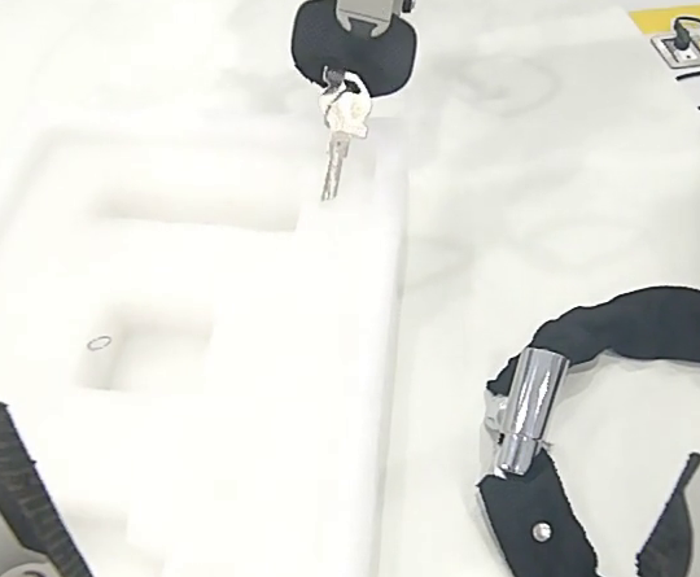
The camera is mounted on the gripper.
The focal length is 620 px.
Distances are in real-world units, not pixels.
> how far away is the point at <205, 568> from the point at <585, 388>
184 mm
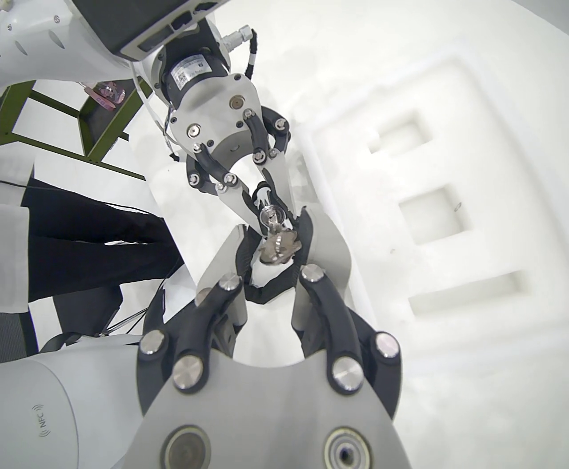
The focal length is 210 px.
> how far away is the point at <146, 129> from the point at <445, 222>
584 mm
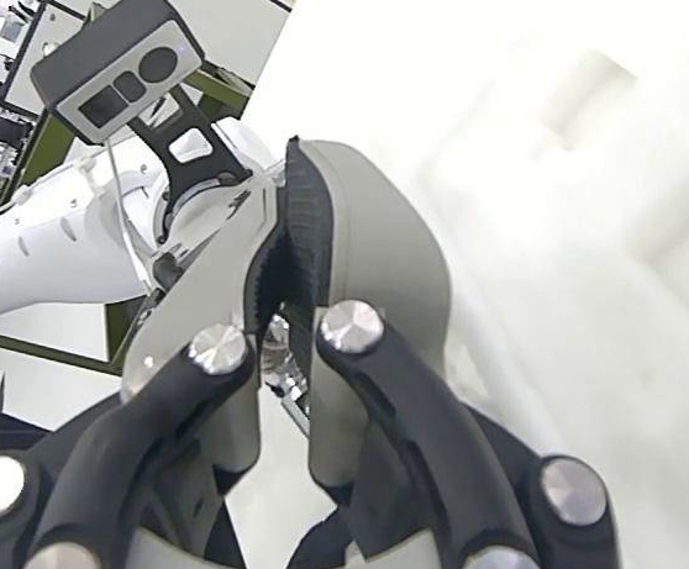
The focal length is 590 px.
> how far away is the point at <46, 45> from the point at <289, 523>
1599 mm
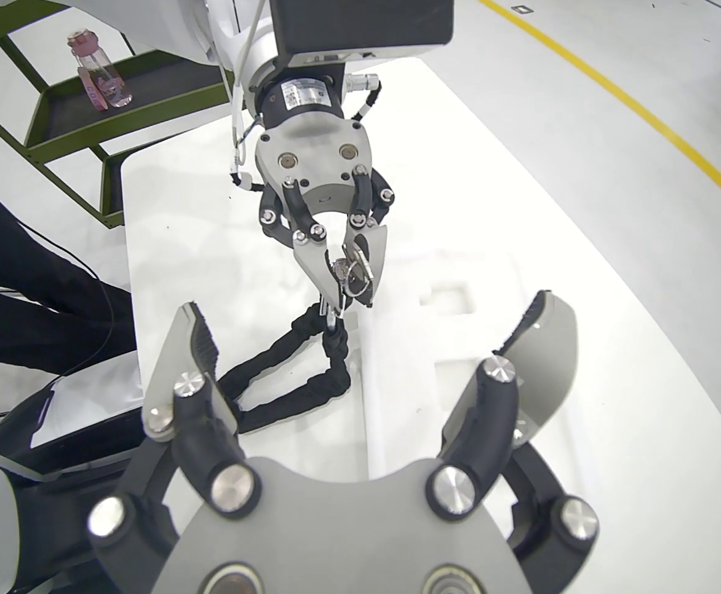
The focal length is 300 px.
> how far away is the point at <77, 94> from the point at <320, 429>
1231 mm
